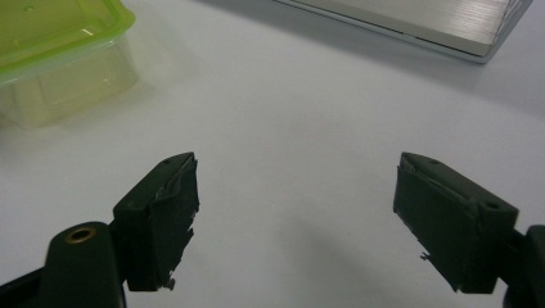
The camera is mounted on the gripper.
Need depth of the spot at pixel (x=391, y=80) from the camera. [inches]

8.2 inches

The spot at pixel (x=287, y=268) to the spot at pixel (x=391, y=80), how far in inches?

6.1 inches

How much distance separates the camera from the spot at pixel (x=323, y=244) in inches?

5.6 inches

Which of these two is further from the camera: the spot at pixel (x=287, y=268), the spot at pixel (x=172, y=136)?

The spot at pixel (x=172, y=136)

